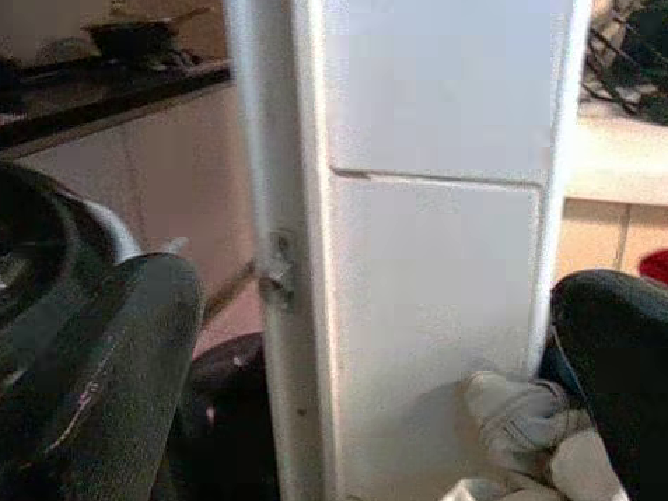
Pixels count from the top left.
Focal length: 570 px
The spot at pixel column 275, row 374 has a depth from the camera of 41.9 cm.
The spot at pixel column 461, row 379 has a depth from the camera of 37.4 cm.
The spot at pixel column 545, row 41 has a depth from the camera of 27.0 cm.
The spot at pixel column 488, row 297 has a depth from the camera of 34.2 cm.
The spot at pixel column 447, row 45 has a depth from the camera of 28.5 cm.
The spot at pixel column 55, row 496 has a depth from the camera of 5.8 cm.
